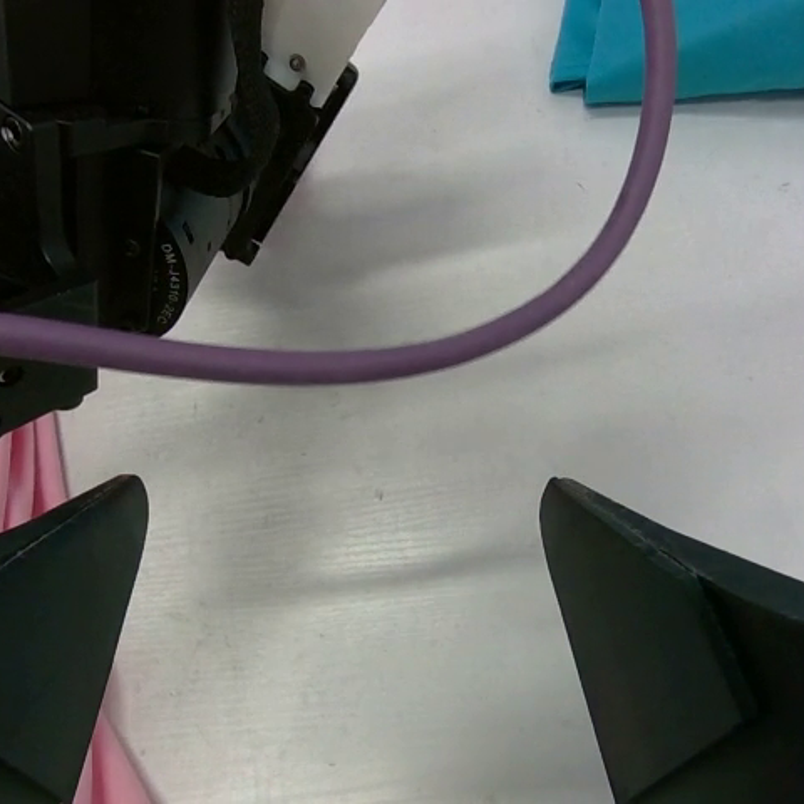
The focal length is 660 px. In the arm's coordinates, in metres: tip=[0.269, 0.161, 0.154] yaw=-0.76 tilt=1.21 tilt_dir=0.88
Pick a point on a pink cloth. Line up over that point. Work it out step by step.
Pink cloth: at (14, 481)
Where the gripper would land: (400, 556)
Error right in the picture ~ -0.191 m
Error up in the picture ~ 0.038 m
Picture right, in the arm's axes = (cos(yaw), sin(yaw)) = (cos(-0.76), sin(-0.76)) = (0.725, -0.689)
Picture up, in the arm's axes = (-sin(yaw), cos(yaw)) = (0.689, 0.725)
Move = error right * picture right + error up * picture up = -0.191 * (0.725, -0.689) + 0.038 * (0.689, 0.725) = (-0.112, 0.159) m
Target = tip + move = (0.269, 0.161) + (-0.112, 0.159) = (0.157, 0.320) m
Distance to move = sqrt((-0.112)**2 + 0.159**2) = 0.194 m
Already lined up (within 0.02 m)? 0.194 >= 0.02, so no
